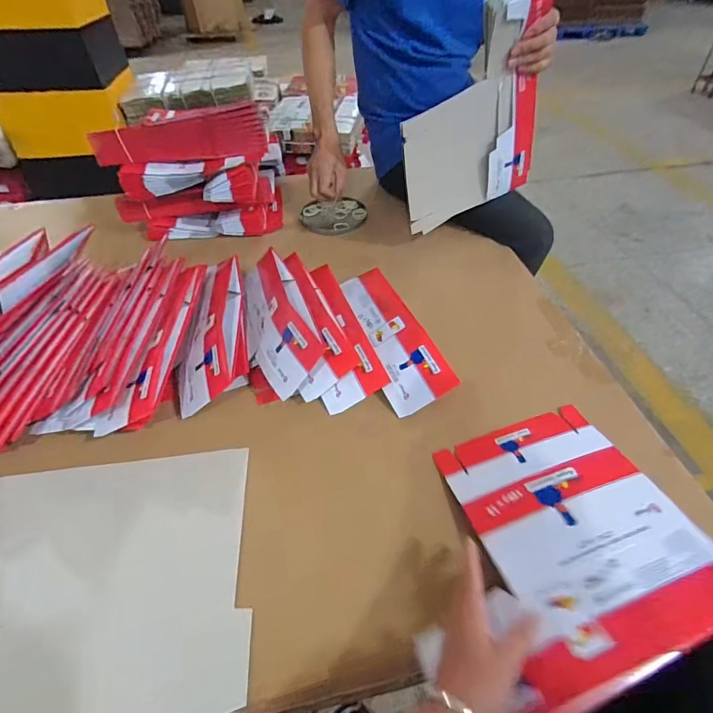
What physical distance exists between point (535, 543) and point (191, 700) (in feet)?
1.235

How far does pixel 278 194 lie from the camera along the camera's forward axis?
1.047 meters

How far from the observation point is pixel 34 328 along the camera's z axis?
64.6cm

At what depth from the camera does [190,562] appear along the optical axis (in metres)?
0.475

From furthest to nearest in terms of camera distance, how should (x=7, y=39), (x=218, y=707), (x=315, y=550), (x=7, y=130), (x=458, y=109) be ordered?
(x=7, y=130)
(x=7, y=39)
(x=458, y=109)
(x=315, y=550)
(x=218, y=707)

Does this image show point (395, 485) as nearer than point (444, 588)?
No

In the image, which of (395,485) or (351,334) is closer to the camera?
(395,485)

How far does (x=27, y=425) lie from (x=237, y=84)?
1554 millimetres

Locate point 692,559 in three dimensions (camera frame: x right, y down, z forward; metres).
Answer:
(0.353, 0.214, 0.400)

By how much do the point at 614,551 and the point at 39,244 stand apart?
101.1 centimetres

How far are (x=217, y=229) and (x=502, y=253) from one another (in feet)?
2.114

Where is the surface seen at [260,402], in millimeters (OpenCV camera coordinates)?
(-146, 72, 639)

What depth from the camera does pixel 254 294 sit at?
0.745 metres

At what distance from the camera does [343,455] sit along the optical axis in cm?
58.3

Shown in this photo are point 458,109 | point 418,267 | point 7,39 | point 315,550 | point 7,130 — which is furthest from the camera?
point 7,130

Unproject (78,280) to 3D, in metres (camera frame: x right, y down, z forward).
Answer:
(-0.461, -0.127, 0.713)

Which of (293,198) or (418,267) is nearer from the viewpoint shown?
(418,267)

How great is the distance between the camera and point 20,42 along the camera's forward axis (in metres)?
1.391

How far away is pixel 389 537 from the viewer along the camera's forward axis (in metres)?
0.499

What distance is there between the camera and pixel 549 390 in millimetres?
680

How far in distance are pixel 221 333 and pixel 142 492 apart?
24.6 cm

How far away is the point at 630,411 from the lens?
0.581 metres

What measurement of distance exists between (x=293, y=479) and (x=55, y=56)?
172.5cm
